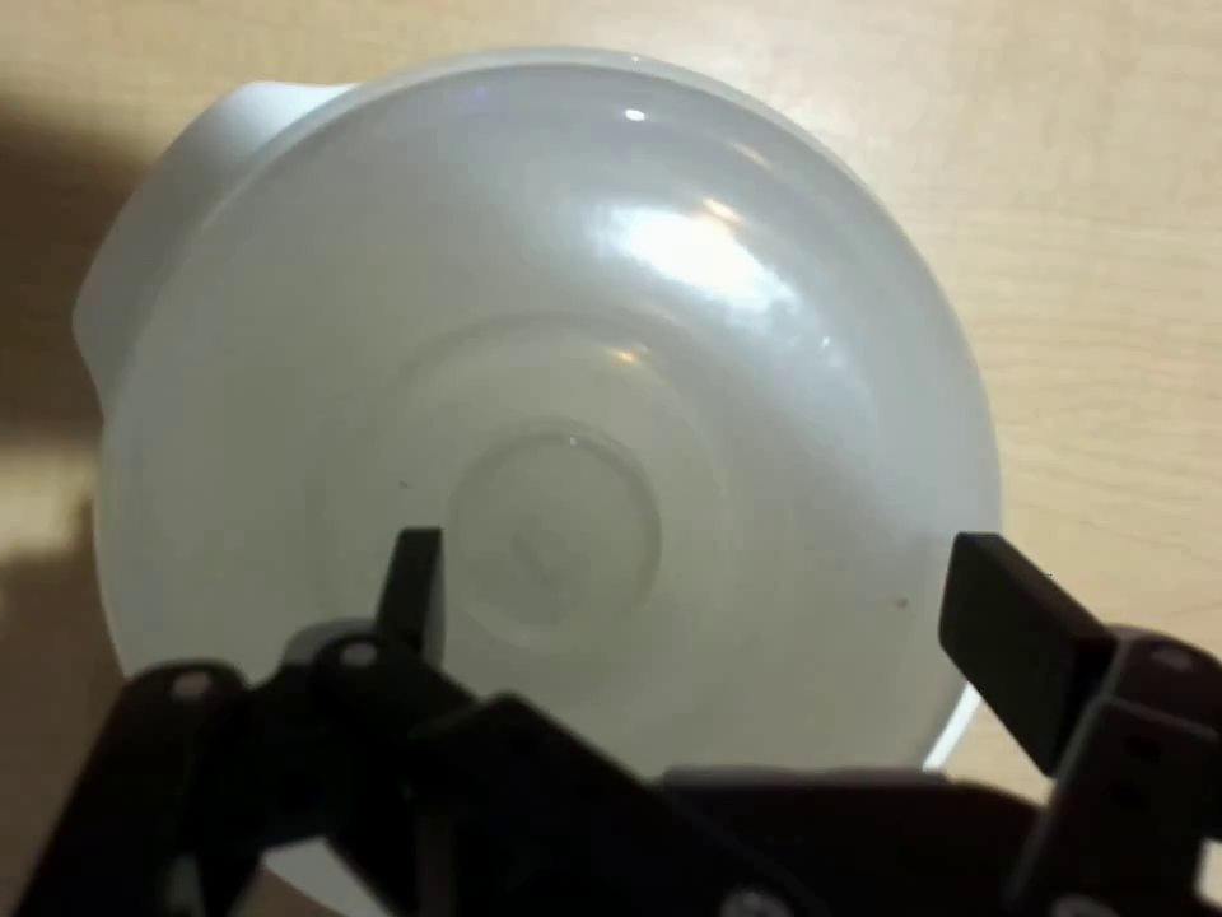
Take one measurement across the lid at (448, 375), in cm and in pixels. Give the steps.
Actual size ≈ 16.8 cm
Endpoints: (152, 316), (996, 486)
Size in pixels = sqrt((996 - 152)^2 + (486 - 316)^2) = 861 px
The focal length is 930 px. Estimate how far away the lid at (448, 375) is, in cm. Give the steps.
Depth = focal length * actual size / size in pixels = 930 * 16.8 / 861 = 18.1 cm
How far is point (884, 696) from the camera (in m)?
0.190
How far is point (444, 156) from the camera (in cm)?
17.4
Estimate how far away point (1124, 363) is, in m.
0.311
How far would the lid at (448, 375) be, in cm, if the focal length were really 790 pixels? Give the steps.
Depth = focal length * actual size / size in pixels = 790 * 16.8 / 861 = 15.4 cm
